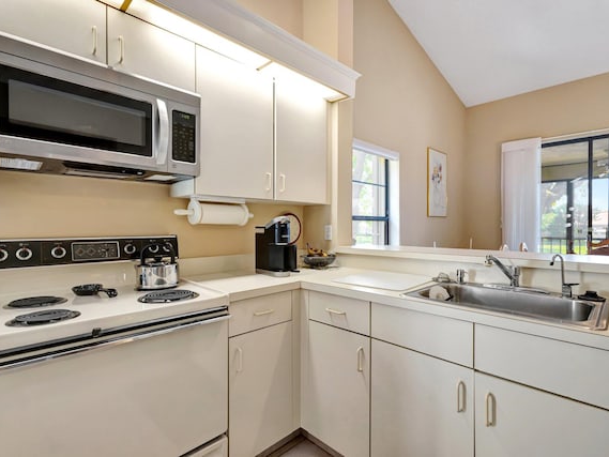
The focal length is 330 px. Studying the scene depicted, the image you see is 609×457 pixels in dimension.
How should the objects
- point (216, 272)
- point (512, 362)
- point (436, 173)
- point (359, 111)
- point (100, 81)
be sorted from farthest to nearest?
point (436, 173)
point (359, 111)
point (216, 272)
point (100, 81)
point (512, 362)

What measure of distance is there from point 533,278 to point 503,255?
16 cm

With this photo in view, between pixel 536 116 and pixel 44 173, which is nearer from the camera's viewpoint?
pixel 44 173

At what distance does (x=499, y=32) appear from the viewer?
12.7 ft

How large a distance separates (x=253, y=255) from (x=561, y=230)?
4.60 m

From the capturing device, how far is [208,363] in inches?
53.8

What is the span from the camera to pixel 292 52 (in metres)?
1.78

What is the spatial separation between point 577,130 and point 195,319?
5.33 meters

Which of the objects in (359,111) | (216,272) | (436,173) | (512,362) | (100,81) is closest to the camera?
(512,362)

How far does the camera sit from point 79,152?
48.7 inches

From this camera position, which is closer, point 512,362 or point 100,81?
point 512,362

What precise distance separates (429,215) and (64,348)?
4.19 meters

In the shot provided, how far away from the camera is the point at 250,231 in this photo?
2217 millimetres

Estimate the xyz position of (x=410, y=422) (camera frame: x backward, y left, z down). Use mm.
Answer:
(-1347, -433, 792)

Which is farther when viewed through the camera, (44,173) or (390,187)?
(390,187)

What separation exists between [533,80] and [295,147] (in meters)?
4.26

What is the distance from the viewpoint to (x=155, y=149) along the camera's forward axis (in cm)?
144

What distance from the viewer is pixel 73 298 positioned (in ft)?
4.42

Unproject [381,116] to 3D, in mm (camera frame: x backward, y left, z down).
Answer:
(-3624, -848, -1237)

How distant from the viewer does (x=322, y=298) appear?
1666 mm

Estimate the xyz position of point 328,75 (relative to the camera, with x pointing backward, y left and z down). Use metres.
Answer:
(-1.99, -0.14, -0.93)

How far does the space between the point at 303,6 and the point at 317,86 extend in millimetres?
939

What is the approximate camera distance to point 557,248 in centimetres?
463
